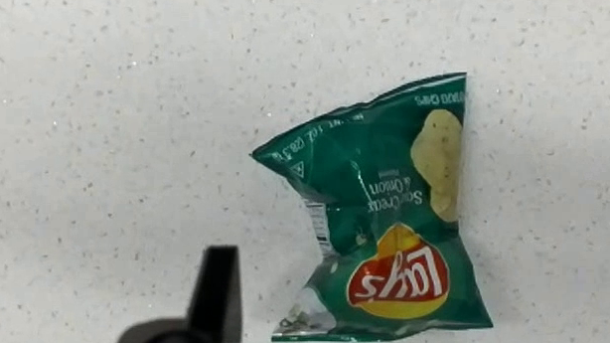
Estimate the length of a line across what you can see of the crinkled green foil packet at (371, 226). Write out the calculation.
Physical size ≈ 13.3 cm
Opposite edges: (357, 103), (385, 341)
Size in the image = √((385 − 357)² + (341 − 103)²) = 240 px
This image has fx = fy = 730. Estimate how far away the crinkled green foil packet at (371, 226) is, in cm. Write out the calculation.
Distance = focal length × physical size ÷ size in the image = 730 × 13.3 ÷ 240 = 40.5 cm
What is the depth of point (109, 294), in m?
0.46
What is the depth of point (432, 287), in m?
0.39
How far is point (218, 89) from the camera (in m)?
0.41
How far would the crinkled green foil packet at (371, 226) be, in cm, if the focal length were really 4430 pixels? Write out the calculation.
Distance = focal length × physical size ÷ size in the image = 4430 × 13.3 ÷ 240 = 245.5 cm
